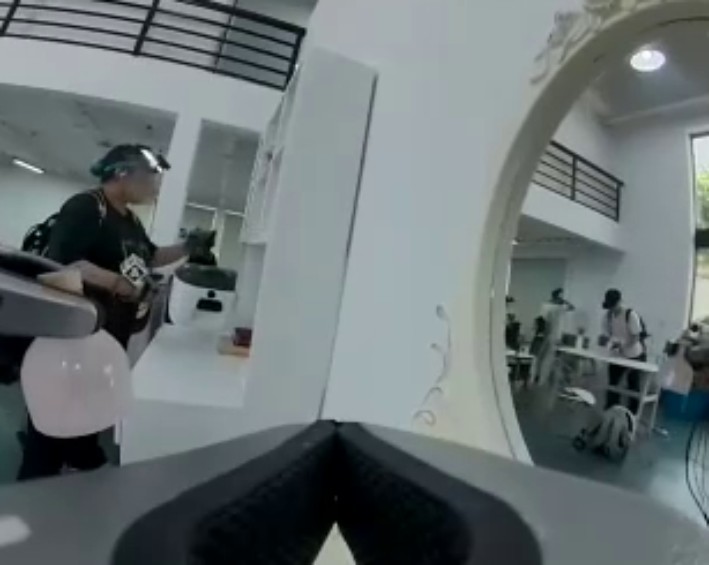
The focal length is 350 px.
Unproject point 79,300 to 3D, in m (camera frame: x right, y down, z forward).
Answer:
(-0.167, 0.014, 0.179)

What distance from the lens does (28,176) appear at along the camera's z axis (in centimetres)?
391.6

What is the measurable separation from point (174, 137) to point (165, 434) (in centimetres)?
236.4

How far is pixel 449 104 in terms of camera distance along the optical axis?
610mm

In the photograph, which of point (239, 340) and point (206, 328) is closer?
point (239, 340)

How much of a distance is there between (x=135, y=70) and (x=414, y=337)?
3043mm

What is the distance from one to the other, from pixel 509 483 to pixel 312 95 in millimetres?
1069

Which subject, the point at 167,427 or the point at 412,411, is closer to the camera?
the point at 412,411

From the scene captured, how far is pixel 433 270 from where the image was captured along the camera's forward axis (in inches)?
24.48

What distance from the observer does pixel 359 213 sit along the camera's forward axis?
3.265 feet

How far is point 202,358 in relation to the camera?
1285mm

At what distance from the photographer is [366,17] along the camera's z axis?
1169 mm

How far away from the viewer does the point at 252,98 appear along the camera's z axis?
8.536ft

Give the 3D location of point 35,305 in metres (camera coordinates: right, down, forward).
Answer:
(-0.186, 0.017, 0.161)

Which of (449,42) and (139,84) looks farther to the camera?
(139,84)

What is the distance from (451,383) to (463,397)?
0.111 feet

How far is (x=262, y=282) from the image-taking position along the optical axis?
930 mm

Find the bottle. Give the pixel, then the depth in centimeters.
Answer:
[77,386], 17.9 centimeters
